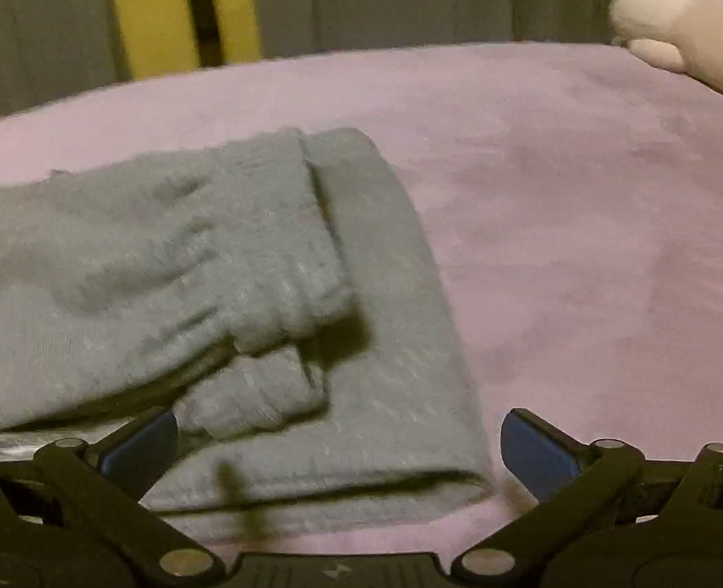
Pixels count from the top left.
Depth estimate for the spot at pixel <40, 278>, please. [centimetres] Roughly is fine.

22

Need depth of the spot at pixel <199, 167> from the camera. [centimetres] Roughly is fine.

26

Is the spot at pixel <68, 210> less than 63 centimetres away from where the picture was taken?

Yes.

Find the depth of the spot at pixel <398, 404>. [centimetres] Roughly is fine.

17

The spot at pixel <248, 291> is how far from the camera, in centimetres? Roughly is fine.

20

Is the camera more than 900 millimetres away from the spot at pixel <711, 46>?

No.

